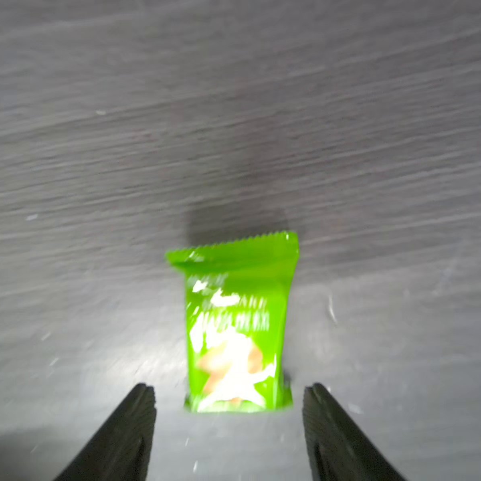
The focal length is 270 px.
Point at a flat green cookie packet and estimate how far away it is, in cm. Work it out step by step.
Pixel: (235, 320)
Edge pixels: (231, 242), (253, 411)
Size in pixels = sqrt((253 - 231)^2 + (411 - 242)^2) = 170 px
Actual size: about 7.6 cm
Depth = focal length * actual size / size in pixels = 270 * 7.6 / 170 = 12.1 cm
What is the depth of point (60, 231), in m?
0.13
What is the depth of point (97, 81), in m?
0.11
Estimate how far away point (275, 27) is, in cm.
10.4
